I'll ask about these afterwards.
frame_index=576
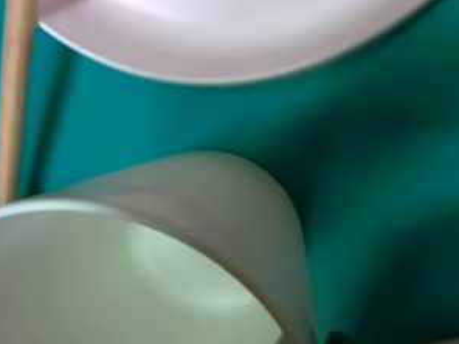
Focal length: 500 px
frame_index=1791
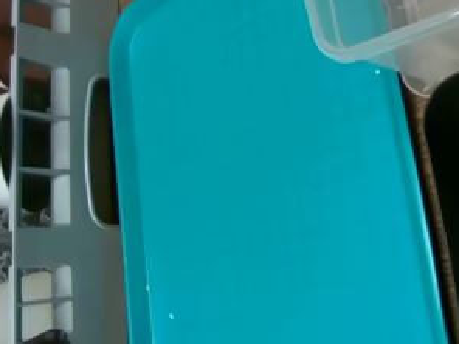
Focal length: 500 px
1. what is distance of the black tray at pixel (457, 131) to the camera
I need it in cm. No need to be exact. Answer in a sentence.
The camera's distance to the black tray at pixel (457, 131) comes out to 27 cm.
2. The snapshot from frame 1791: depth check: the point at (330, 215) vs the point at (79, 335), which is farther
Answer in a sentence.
Of the point at (330, 215) and the point at (79, 335), the one with the larger depth is the point at (79, 335).
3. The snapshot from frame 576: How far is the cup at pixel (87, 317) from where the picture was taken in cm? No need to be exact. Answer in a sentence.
The cup at pixel (87, 317) sits 13 cm from the camera.
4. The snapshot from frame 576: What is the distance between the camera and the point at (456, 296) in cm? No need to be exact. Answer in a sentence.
The distance from the camera to the point at (456, 296) is 14 cm.
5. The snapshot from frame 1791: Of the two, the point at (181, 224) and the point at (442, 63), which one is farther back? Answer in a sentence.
Of the pair the point at (181, 224) and the point at (442, 63), the one farther out is the point at (181, 224).
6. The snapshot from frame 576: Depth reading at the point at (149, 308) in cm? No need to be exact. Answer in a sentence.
Seen from the camera, the point at (149, 308) lies at a depth of 15 cm.
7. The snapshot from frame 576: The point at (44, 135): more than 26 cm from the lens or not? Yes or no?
no
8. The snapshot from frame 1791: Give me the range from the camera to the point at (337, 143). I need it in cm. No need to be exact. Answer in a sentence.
The point at (337, 143) has a depth from the camera of 35 cm.
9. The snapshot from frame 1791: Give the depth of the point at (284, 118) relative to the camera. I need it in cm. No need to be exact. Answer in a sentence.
The camera is separated from the point at (284, 118) by 38 cm.
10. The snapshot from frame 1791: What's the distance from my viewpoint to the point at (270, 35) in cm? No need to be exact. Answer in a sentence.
The photo places the point at (270, 35) at a depth of 40 cm.
